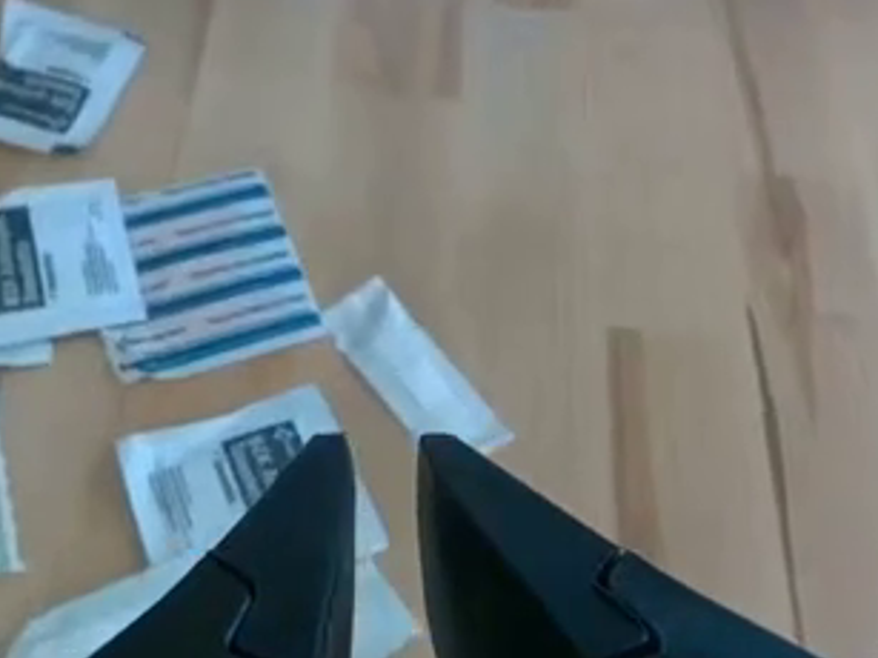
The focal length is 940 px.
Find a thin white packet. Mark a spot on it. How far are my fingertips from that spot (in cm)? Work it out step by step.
Where the fingertips would meet: pixel (407, 484), depth ≈ 10.9 cm
Thin white packet: pixel (424, 390), depth ≈ 25.4 cm
Forward = object depth - fingertip depth = 25.4 - 10.9 = 14.5 cm
Right of the fingertips ≈ 1.9 cm
Down from the fingertips ≈ -0.1 cm
Distance = √(forward² + right² + down²) = √(14.5² + 1.9² + (-0.1)²) = 14.6 cm
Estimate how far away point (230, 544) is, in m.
0.08
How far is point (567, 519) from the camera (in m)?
0.08
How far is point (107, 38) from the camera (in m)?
0.31
